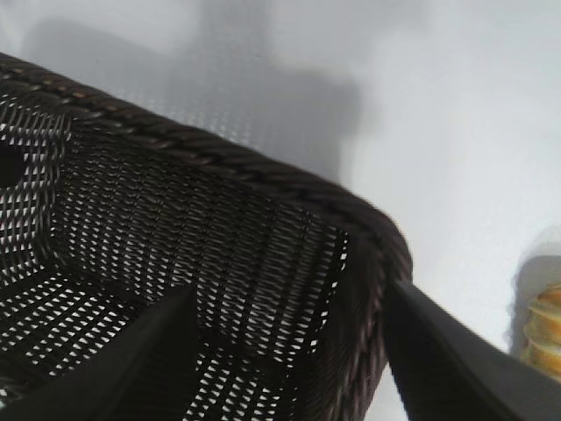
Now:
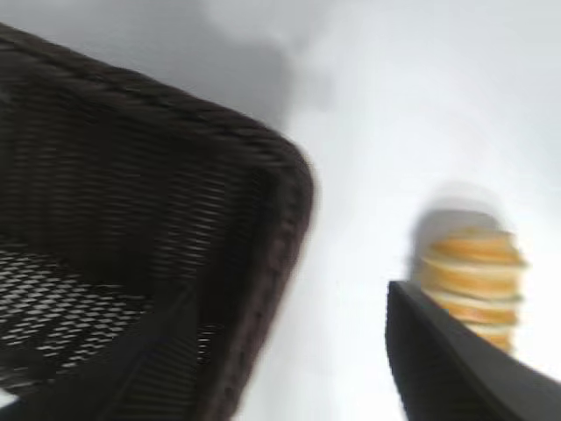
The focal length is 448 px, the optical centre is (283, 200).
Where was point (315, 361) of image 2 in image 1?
out of view
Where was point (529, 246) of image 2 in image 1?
out of view
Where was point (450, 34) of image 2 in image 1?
out of view
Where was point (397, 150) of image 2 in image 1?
out of view
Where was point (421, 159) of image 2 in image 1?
out of view
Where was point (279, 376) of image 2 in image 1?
out of view
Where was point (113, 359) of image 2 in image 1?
on the gripper
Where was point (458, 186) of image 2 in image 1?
out of view
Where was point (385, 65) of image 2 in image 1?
out of view
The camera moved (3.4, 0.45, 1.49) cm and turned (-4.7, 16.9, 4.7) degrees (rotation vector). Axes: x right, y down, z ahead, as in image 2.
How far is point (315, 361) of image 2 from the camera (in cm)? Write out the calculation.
Same point in image 1: out of view, so can't triangulate
Estimated depth ≈ 32.9 cm
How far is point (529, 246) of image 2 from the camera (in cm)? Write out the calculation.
Same point in image 1: out of view, so can't triangulate
Estimated depth ≈ 32.8 cm
